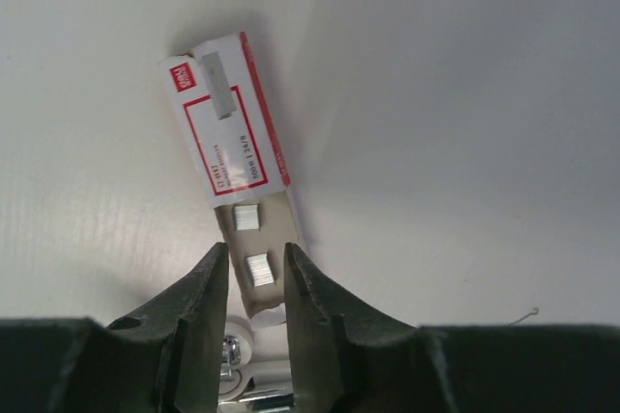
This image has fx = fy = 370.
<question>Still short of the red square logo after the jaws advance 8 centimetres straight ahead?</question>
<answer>no</answer>
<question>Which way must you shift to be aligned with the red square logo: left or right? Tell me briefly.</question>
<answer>Going by the photo, left.</answer>
